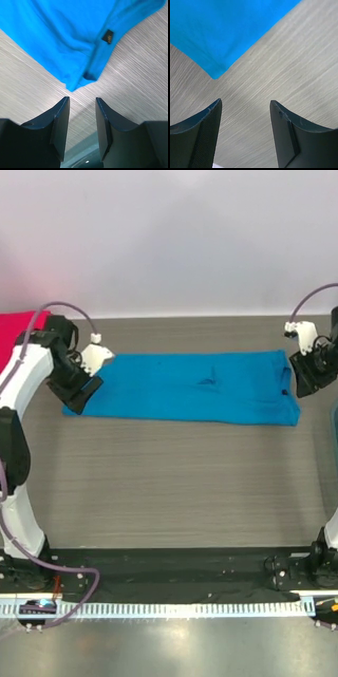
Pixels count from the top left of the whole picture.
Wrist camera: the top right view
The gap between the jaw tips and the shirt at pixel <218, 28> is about 11.5cm.
